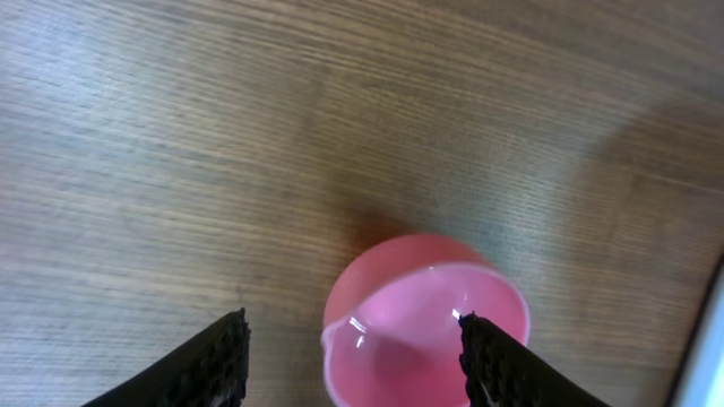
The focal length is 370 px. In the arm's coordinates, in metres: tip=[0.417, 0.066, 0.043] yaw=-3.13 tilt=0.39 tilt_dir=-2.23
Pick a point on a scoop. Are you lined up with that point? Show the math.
Scoop: pixel (424, 332)
Going straight down, the gripper lands at: (339, 294)
Gap right in the picture ≈ 0.041 m
Gap up in the picture ≈ -0.028 m
Picture right, in the arm's axes = (cos(yaw), sin(yaw)) = (cos(-3.13), sin(-3.13)) = (-1.000, -0.012)
Picture up, in the arm's axes = (-sin(yaw), cos(yaw)) = (0.012, -1.000)
Move = gap right × picture right + gap up × picture up = 0.041 × (-1.000, -0.012) + (-0.028) × (0.012, -1.000) = (-0.041, 0.028) m
New position = tip + move = (0.417, 0.066) + (-0.041, 0.028) = (0.376, 0.094) m
Length of the move = √((-0.041)² + 0.028²) = 0.050 m
Lined up (within 0.02 m)? 0.050 ≥ 0.02, so no
